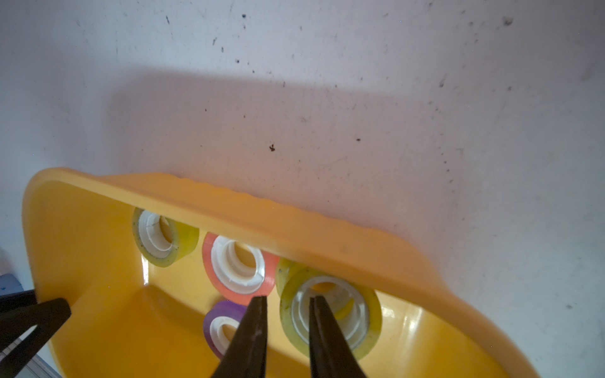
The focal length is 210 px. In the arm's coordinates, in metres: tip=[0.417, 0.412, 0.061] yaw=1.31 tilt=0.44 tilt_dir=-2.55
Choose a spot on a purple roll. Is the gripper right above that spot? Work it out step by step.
Purple roll: at (225, 314)
Going straight down, the gripper lands at: (299, 300)
Error right in the picture: about -0.070 m
Error up in the picture: about -0.051 m
Picture right, in the arm's axes = (cos(yaw), sin(yaw)) = (cos(1.31), sin(1.31)) = (0.258, 0.966)
Picture up, in the arm's axes = (-sin(yaw), cos(yaw)) = (-0.966, 0.258)
Move = error right * picture right + error up * picture up = -0.070 * (0.258, 0.966) + (-0.051) * (-0.966, 0.258) = (0.031, -0.081) m
Target = tip + move = (0.417, 0.412) + (0.031, -0.081) = (0.448, 0.331) m
Distance to move = sqrt(0.031^2 + (-0.081)^2) = 0.087 m
Lined up (within 0.02 m)? 0.087 >= 0.02, so no
